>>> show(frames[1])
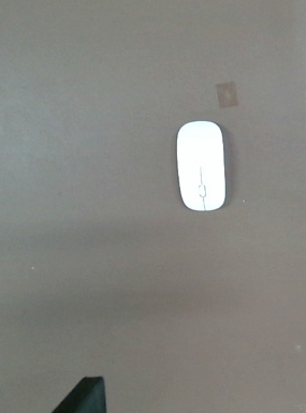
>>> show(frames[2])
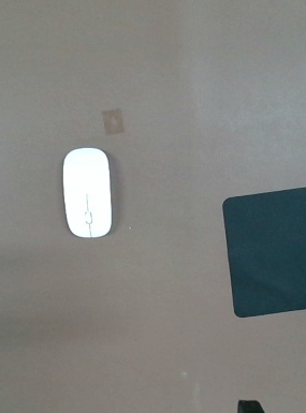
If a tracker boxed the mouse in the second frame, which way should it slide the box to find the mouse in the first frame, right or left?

Right.

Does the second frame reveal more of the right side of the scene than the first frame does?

Yes.

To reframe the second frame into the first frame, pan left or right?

Left.

